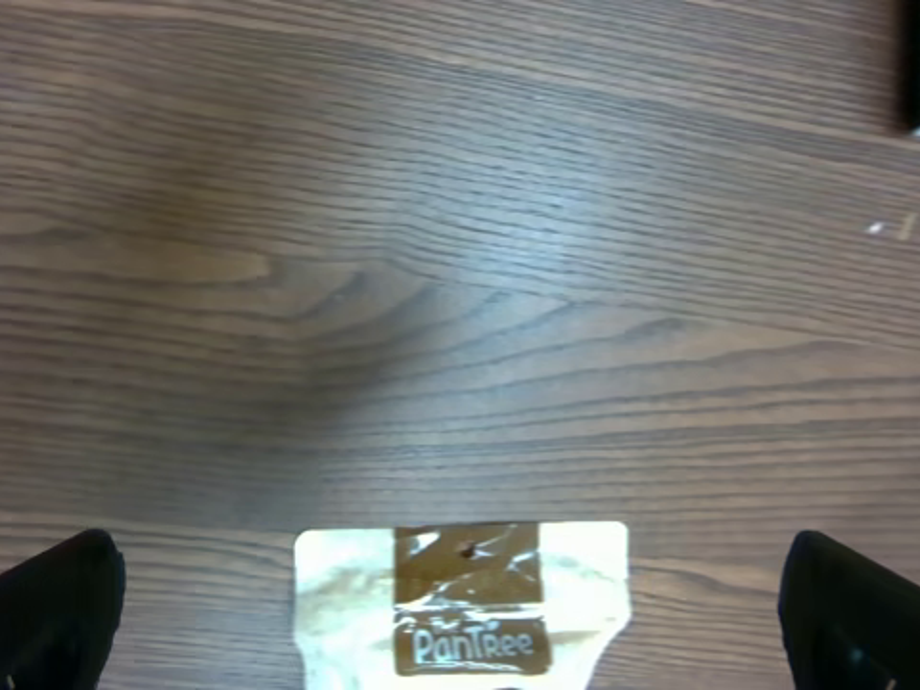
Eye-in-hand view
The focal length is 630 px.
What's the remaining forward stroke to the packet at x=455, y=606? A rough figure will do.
Around 0.13 metres forward.
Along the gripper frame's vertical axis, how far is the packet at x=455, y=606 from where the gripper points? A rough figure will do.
It's 0.16 metres down in the gripper's frame.
